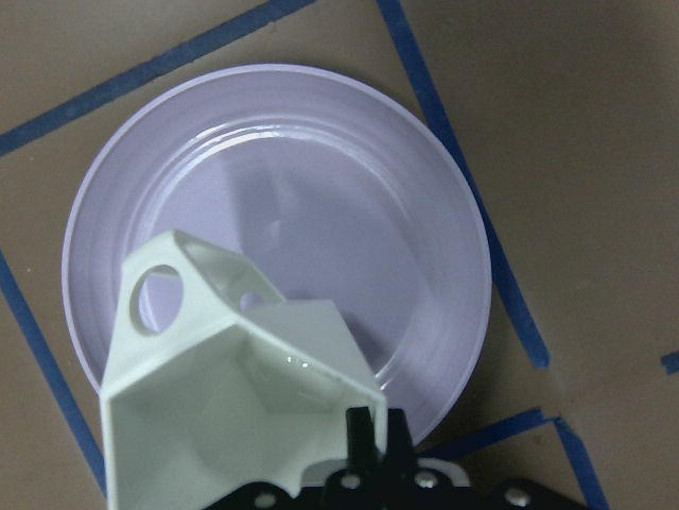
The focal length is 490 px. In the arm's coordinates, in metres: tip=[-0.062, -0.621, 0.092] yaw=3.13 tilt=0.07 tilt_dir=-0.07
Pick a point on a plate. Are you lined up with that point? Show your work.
Plate: at (291, 165)
Going straight down, the gripper lands at: (378, 351)
Gap right in the image ~ -0.042 m
Gap up in the image ~ 0.095 m
Image right, in the arm's axes = (cos(yaw), sin(yaw)) = (cos(3.13), sin(3.13)) = (-1.000, 0.012)
Image up, in the arm's axes = (-sin(yaw), cos(yaw)) = (-0.012, -1.000)
Move = gap right * image right + gap up * image up = -0.042 * (-1.000, 0.012) + 0.095 * (-0.012, -1.000) = (0.041, -0.096) m
Goal = tip + move = (-0.062, -0.621) + (0.041, -0.096) = (-0.021, -0.717) m
Distance to move = sqrt(0.041**2 + (-0.096)**2) = 0.104 m
Lined up (within 0.02 m)? 0.104 >= 0.02, so no
